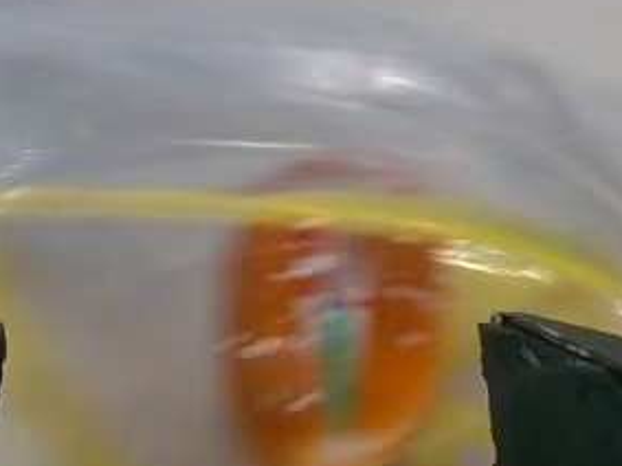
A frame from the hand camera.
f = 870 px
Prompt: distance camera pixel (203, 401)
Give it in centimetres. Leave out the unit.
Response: 16.4

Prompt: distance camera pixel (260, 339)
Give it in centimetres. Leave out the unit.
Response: 17.5

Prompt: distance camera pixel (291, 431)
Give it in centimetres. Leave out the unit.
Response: 16.1

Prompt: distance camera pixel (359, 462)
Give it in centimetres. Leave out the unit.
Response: 15.6

